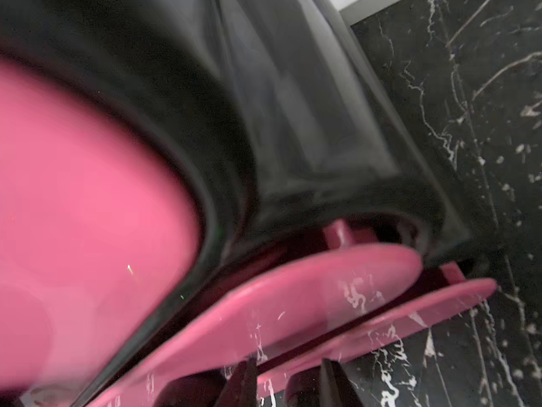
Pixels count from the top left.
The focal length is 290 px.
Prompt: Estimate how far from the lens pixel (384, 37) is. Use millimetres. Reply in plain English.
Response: Its depth is about 190 millimeters.

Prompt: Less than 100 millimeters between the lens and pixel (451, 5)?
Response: nope

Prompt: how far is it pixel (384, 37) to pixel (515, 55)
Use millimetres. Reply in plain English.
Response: Best guess: 83 millimeters.

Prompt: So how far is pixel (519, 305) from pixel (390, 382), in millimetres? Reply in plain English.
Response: About 67 millimeters.

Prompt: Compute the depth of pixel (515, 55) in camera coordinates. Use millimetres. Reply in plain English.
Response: 127 millimeters from the camera.

